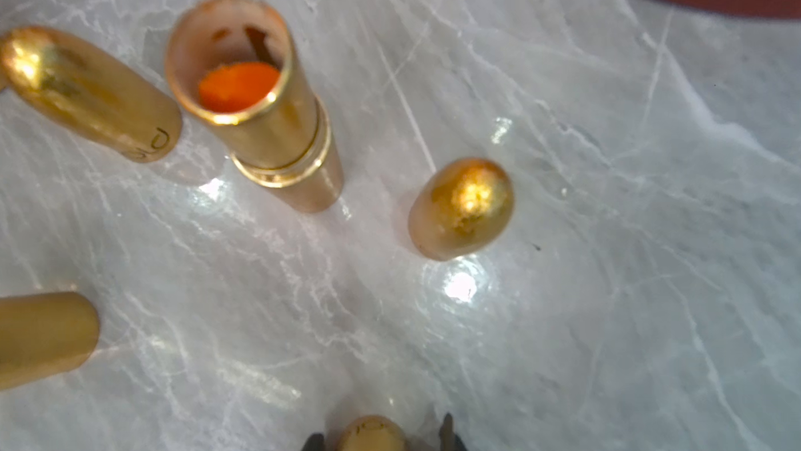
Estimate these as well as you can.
> At what distance from the camera does the bullet-shaped gold cap @ column 67, row 77 appear?
About 7.6 centimetres from the camera.
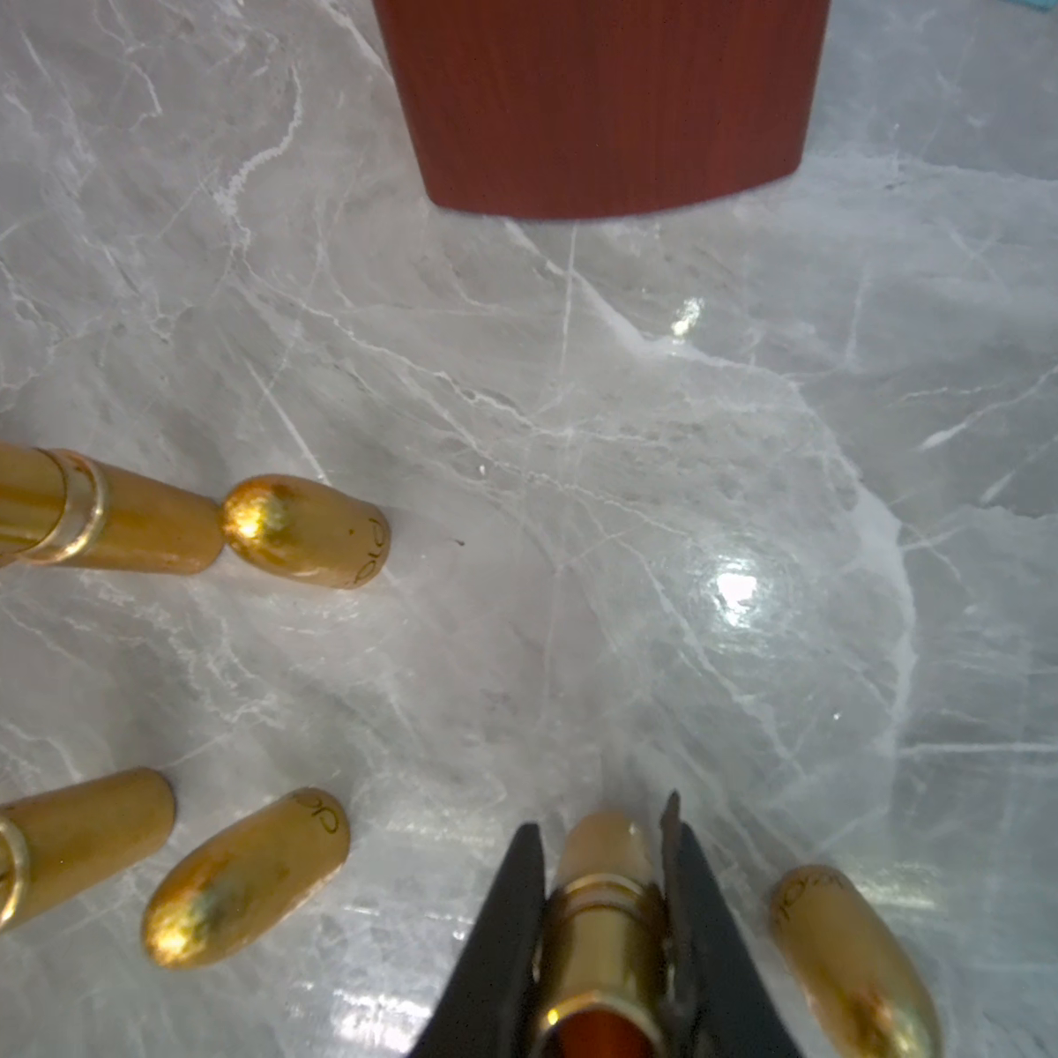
> At what distance from the camera does the gold cap @ column 267, row 861 appear?
About 10.5 centimetres from the camera.
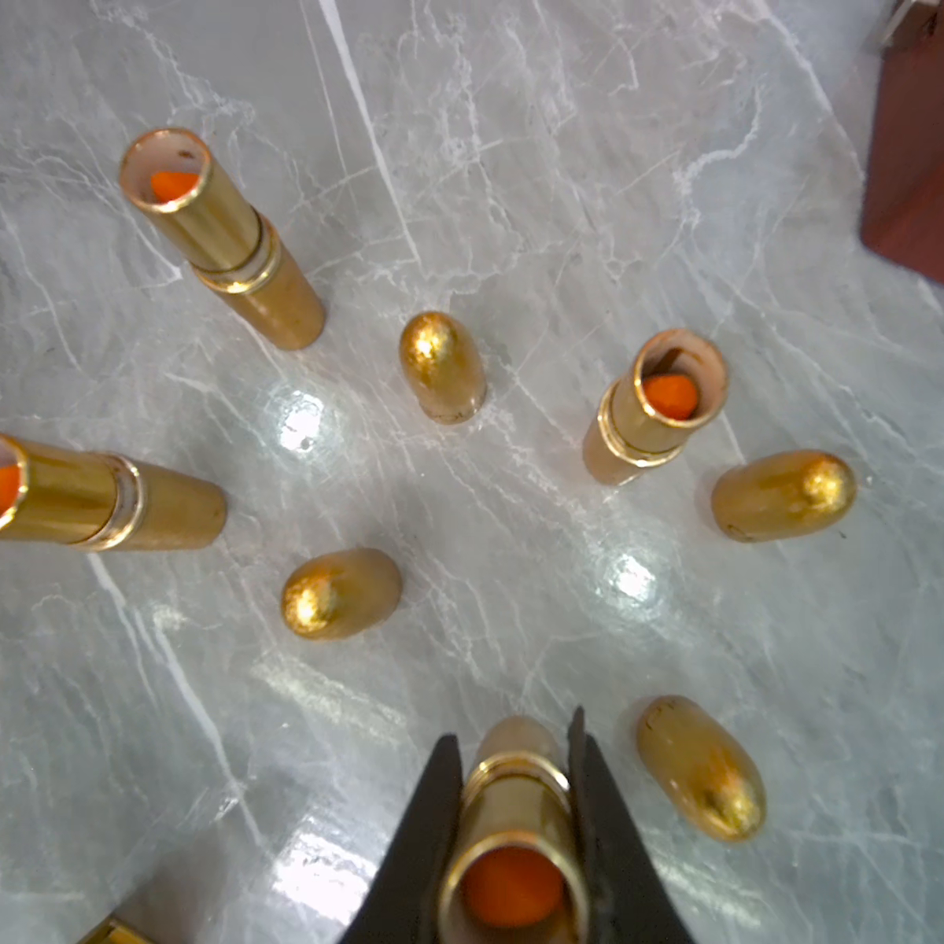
> At what distance from the camera does the bullet-shaped gold cap @ column 782, row 496 appear?
About 11.4 centimetres from the camera.
